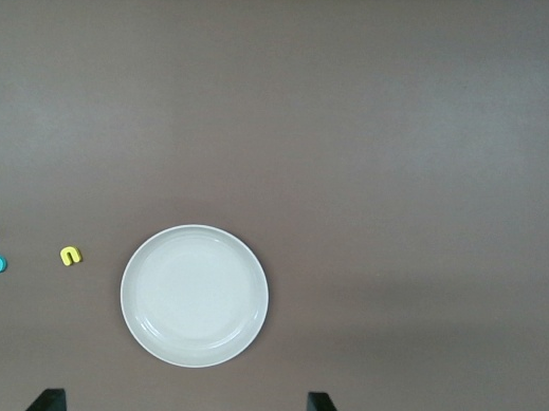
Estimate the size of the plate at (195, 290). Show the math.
Physical span ~ 19.9 cm
Edge pixels: (121, 296), (268, 296)
Apparent span = 268 - 121 = 147 px
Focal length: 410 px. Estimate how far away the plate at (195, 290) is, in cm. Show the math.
Depth = focal length * physical span / apparent span = 410 * 19.9 / 147 = 55.5 cm
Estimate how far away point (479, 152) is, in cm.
53.2
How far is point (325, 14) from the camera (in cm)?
51.1
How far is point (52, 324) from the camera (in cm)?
58.7
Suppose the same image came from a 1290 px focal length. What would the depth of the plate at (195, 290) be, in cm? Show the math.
Depth = focal length * physical span / apparent span = 1290 * 19.9 / 147 = 174.6 cm
